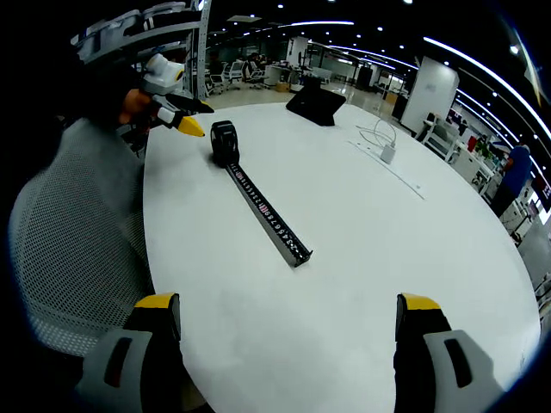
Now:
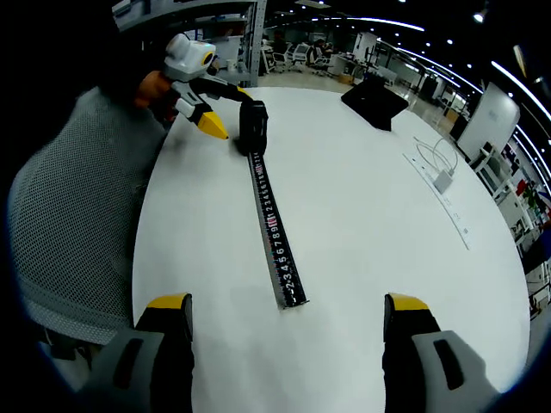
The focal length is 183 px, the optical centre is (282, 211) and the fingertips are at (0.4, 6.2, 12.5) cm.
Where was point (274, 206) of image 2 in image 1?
[262, 198]
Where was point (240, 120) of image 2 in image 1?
[211, 139]
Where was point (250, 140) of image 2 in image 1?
[224, 156]
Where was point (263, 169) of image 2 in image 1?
[244, 175]
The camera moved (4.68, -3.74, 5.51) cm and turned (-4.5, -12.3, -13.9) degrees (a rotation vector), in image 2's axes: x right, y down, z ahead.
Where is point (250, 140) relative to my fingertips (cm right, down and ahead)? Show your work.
Same point in image 1: (224, 156)
Lens distortion: small
Corrected for the turn = (224, 156) rotated by (4.5, 12.3, 13.9) degrees = (280, 135)
Disparity in x = 280 − 250 = 30 px
Pixels from centre = 280 − 282 = -2 px
Depth = (focal length × move right − pixels from centre × move ahead) / disparity = (183 × 4.68 − (-2) × 5.51) / 30 = (856.44 − (-11.02)) / 30 = 867.46 / 30 = 28.9 cm
Right of the camera ≈ -5.5 cm
Down from the camera ≈ -12.0 cm
Offset = (right, down, depth) − fingertips = (-5.5, -12.0, 28.9) − (0.4, 6.2, 12.5) = (-5.9, -18.2, 16.4) cm
Between the fingers? no
